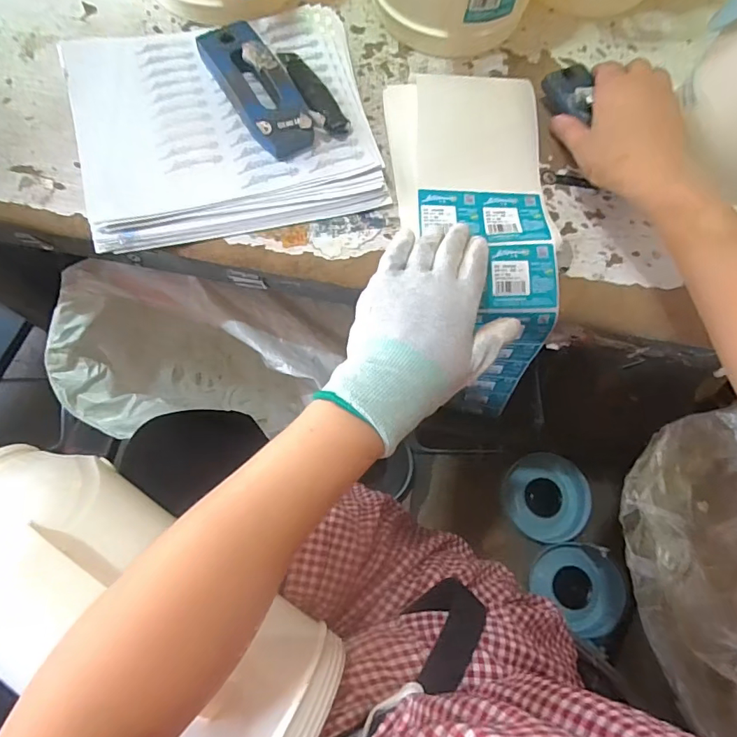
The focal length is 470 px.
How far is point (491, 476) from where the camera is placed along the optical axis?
0.906 metres

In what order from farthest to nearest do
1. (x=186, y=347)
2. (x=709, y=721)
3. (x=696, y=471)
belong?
1. (x=186, y=347)
2. (x=696, y=471)
3. (x=709, y=721)

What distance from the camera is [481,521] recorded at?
0.885 metres

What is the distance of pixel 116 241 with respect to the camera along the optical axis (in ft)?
1.235

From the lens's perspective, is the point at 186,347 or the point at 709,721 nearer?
the point at 709,721

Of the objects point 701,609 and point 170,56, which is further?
point 170,56

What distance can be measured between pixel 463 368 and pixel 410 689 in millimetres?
249

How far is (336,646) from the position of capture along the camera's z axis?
38.3 centimetres

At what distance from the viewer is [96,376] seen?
60.8cm

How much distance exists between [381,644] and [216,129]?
18.34 inches

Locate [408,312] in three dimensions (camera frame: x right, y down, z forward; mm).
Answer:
(26, -37, 314)

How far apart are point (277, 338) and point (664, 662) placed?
482 mm

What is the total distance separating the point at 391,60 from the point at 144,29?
0.245m

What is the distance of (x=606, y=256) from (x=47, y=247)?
493 millimetres

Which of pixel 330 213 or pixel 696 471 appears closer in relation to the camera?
pixel 330 213

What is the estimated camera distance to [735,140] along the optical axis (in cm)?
38.9

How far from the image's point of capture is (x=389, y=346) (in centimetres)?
29.9

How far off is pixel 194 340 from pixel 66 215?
1.163 ft

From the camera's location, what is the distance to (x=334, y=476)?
26.7 cm

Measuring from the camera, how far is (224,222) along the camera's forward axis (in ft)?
1.294

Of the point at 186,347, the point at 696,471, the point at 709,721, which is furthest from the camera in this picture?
the point at 186,347

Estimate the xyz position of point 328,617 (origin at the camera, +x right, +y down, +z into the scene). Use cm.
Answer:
(-3.6, 22.6, 43.0)

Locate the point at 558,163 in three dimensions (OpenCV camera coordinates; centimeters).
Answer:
(17.4, -18.8, 43.6)
